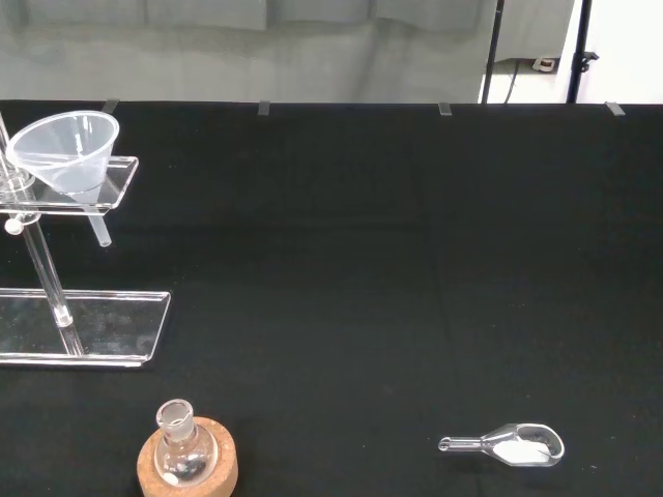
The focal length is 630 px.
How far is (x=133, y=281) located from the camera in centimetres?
72.3

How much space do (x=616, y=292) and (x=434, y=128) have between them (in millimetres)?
405

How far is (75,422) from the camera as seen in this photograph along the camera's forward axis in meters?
0.579

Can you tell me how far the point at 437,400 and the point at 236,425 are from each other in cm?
19.1

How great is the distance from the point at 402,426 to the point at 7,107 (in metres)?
0.823

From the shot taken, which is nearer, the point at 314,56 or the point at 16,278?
the point at 16,278

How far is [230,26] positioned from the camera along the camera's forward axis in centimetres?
134.0

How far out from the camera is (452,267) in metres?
0.755

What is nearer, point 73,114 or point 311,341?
point 73,114

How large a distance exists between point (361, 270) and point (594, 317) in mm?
262

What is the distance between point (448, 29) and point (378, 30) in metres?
0.154

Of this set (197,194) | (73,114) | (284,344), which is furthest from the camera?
(197,194)

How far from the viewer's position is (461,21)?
1.396 m

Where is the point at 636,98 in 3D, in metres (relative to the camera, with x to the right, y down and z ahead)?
(0.682, -0.341, 1.444)

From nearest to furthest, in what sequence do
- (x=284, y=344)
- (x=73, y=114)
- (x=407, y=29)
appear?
(x=73, y=114) → (x=284, y=344) → (x=407, y=29)

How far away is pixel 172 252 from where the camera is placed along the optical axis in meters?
0.763

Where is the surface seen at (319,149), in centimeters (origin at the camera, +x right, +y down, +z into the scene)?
(-2.2, -15.1, 95.2)

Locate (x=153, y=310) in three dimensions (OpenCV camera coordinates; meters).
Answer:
(-0.194, 0.066, 0.684)

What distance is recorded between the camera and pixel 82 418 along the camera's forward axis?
0.582 m

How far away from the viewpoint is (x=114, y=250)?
2.505 ft

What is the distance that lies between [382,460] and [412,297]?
20.9 centimetres

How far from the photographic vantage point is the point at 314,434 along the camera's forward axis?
0.575 m

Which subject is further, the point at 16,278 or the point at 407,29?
the point at 407,29
